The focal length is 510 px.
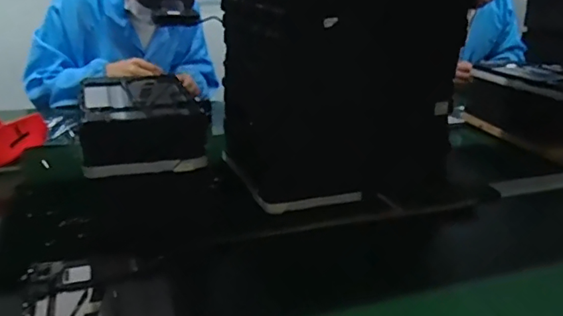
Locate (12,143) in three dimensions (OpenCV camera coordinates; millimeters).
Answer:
(-482, -26, 917)

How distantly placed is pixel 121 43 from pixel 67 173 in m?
0.640

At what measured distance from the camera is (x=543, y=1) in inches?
78.74

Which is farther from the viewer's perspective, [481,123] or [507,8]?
[507,8]

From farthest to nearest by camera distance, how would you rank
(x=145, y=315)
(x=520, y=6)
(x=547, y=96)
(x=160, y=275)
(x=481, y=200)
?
(x=520, y=6)
(x=547, y=96)
(x=481, y=200)
(x=160, y=275)
(x=145, y=315)

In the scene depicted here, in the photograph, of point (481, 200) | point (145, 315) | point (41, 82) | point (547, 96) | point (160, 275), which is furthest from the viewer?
point (41, 82)

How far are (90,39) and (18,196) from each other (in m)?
0.682

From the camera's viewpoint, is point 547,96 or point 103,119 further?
point 547,96

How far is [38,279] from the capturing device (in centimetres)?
56.3

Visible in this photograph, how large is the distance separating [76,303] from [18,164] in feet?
1.482

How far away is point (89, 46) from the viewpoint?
1339mm

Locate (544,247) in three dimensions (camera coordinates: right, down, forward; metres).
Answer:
(0.433, 0.147, 0.843)

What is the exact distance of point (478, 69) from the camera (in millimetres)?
1135

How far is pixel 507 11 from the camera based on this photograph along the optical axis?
1691mm

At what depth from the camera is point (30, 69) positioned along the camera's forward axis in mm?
1298

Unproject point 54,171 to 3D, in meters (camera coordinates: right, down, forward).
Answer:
(-0.371, 0.022, 0.837)

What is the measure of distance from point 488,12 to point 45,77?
4.455 feet

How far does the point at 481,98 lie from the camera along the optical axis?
1.174m

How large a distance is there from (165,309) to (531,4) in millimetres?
2093

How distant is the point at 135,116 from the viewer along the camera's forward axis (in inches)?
25.02

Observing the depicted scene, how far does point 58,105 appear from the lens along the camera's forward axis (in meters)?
1.280

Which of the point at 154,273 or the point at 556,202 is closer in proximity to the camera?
the point at 154,273

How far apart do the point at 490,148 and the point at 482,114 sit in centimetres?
9.8
